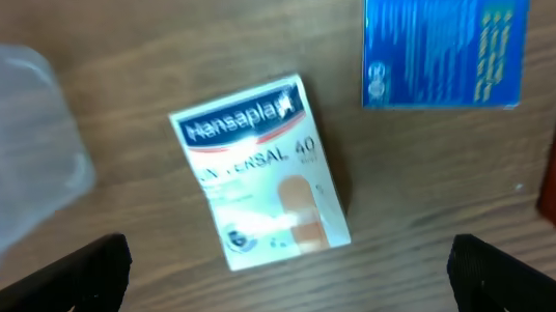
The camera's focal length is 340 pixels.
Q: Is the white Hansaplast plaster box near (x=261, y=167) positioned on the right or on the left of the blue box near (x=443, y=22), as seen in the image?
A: left
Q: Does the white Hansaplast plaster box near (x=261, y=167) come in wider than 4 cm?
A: yes
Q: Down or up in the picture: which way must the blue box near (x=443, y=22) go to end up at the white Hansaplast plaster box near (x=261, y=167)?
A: down
